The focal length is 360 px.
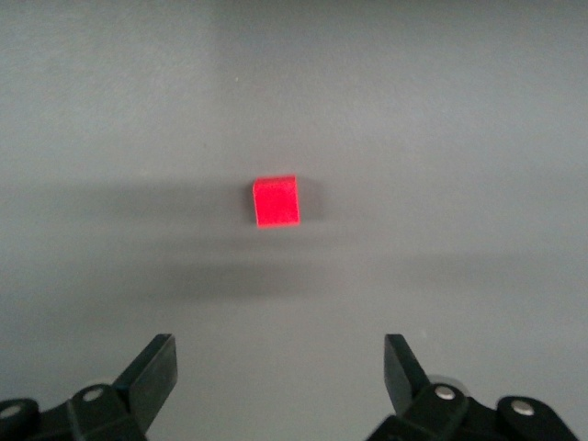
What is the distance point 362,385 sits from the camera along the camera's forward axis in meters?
0.382

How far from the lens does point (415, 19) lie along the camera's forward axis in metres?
0.283

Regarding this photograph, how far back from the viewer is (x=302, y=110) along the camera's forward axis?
0.302 m

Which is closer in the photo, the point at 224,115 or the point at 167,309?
the point at 224,115

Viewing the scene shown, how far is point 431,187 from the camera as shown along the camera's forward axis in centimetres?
32.2

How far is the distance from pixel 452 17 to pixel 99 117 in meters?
0.303

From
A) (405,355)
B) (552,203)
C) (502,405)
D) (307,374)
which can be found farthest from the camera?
(307,374)

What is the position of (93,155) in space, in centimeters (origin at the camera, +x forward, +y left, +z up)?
(30.9, 17.8, 5.8)

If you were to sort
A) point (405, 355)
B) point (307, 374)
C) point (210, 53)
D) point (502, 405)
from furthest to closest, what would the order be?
point (307, 374) > point (210, 53) > point (405, 355) > point (502, 405)

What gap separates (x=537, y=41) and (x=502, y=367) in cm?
31.9

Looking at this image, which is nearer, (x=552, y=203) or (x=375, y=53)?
(x=375, y=53)

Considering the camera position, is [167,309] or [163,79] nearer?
[163,79]

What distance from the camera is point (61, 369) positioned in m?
0.370

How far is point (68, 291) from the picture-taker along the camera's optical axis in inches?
13.58

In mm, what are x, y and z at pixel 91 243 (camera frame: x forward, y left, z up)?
(331, 192, -20)

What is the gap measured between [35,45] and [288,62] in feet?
0.671

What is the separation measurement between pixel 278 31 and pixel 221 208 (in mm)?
156

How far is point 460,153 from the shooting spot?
0.314 metres

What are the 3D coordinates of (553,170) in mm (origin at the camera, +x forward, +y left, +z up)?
(320, -233, 47)

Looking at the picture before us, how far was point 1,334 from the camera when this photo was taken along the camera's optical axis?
357 mm

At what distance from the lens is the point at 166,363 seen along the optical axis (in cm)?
14.1

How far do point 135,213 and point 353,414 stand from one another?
314 mm

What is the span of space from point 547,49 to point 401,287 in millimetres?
239
